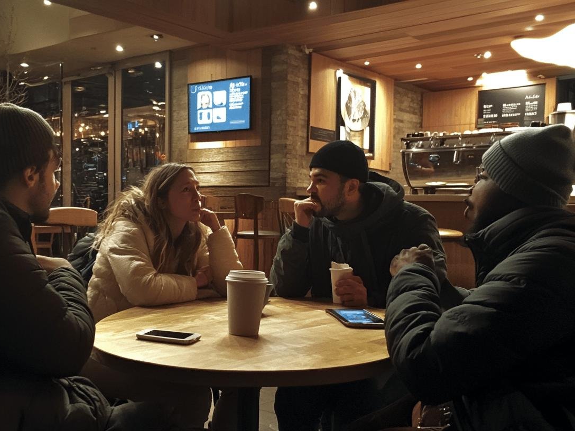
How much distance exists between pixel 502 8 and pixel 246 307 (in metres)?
5.48

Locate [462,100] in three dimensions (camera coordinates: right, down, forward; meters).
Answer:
(2.97, -1.96, 9.93)

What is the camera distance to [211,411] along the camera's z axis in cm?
319

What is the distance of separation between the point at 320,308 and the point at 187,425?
0.60 metres

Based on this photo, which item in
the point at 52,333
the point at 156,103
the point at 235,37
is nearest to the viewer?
the point at 52,333

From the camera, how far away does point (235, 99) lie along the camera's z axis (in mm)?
7674

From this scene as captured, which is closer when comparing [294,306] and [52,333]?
[52,333]

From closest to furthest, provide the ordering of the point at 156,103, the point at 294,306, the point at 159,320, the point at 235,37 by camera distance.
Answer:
the point at 159,320 → the point at 294,306 → the point at 235,37 → the point at 156,103

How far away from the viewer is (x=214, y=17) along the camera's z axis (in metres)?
6.79

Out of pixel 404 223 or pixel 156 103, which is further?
pixel 156 103

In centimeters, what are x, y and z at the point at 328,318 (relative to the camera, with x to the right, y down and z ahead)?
(13, 33, 186)

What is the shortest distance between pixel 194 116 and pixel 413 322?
23.2 feet

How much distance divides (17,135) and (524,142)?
48.7 inches

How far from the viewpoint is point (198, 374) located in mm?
1234

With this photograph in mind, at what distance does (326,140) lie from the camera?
7959mm

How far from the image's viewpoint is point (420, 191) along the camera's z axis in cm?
709

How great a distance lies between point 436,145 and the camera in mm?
6166

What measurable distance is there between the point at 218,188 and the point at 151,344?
257 inches

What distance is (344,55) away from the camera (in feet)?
26.2

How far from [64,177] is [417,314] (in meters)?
9.20

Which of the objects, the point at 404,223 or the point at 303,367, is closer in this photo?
the point at 303,367

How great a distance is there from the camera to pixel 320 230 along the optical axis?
2610 millimetres

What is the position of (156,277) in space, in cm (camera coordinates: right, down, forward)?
(-47, 22, 205)
